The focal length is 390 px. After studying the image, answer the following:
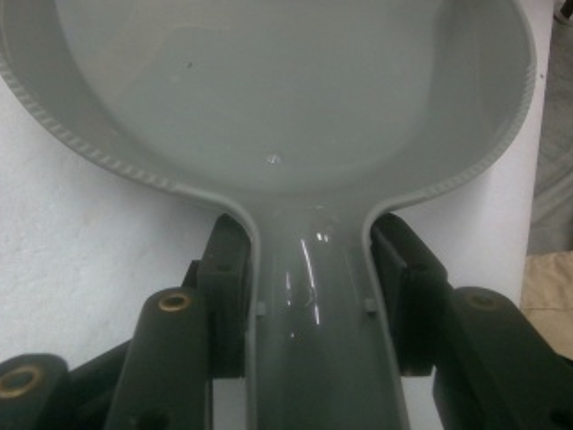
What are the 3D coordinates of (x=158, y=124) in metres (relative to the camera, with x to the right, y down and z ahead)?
(-0.040, -0.028, 0.120)

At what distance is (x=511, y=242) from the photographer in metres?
0.148

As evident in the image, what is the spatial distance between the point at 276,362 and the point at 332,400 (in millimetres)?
13

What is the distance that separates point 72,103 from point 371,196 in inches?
3.36

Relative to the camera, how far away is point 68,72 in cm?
11.6

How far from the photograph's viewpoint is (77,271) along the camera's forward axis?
0.107m

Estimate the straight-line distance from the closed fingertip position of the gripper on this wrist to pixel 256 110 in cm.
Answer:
5.1

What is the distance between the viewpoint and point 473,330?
0.063 meters

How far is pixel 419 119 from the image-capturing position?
0.494 ft

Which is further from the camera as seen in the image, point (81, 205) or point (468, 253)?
point (468, 253)

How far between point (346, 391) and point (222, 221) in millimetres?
46

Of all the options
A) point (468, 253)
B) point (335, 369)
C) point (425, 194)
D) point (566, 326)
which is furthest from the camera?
point (566, 326)

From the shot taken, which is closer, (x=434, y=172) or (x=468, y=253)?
(x=434, y=172)

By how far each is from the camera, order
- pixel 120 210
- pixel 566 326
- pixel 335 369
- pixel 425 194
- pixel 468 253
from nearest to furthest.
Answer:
1. pixel 335 369
2. pixel 425 194
3. pixel 120 210
4. pixel 468 253
5. pixel 566 326

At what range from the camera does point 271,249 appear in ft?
0.300

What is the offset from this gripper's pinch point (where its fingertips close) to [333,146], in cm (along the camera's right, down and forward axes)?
(1.2, -3.1, 1.9)

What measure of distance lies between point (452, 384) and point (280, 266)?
0.041 m

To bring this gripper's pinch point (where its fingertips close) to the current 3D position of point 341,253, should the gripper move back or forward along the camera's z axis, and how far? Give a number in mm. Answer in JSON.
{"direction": "back", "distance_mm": 24}

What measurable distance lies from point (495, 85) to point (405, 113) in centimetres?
3.1

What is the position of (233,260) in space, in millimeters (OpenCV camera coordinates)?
(-11, 9, 77)

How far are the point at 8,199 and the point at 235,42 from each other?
0.099m

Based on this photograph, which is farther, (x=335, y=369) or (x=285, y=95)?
(x=285, y=95)

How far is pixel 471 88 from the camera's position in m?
0.150

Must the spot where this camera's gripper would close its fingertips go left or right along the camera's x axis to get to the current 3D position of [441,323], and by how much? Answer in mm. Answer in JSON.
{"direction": "right", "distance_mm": 23}

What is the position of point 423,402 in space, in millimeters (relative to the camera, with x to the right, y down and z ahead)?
(32, 44, 92)

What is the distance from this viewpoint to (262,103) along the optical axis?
0.450ft

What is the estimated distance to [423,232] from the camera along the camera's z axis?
0.135m
